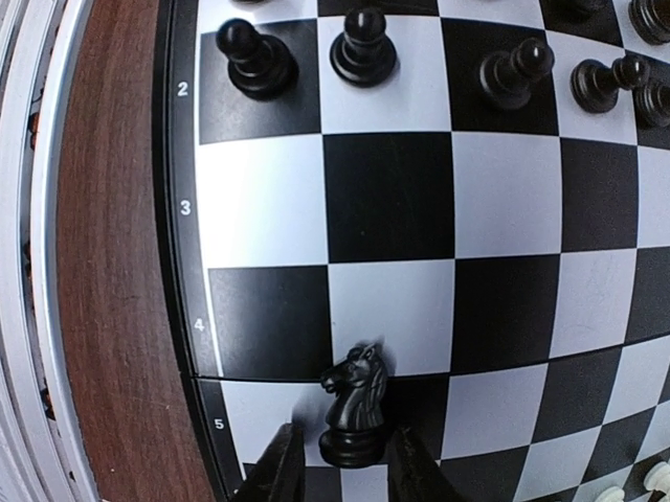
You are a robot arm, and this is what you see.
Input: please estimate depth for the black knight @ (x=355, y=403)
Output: 8.3 cm
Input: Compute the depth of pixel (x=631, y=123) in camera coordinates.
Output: 7.8 cm
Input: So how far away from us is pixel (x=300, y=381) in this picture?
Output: 9.2 cm
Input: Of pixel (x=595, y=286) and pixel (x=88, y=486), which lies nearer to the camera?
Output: pixel (x=595, y=286)
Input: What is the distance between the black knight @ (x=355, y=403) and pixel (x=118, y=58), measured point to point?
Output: 13.2 cm
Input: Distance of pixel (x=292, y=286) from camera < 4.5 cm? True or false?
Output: false
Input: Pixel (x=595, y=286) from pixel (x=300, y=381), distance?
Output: 8.9 cm
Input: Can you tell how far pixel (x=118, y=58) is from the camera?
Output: 9.4 cm
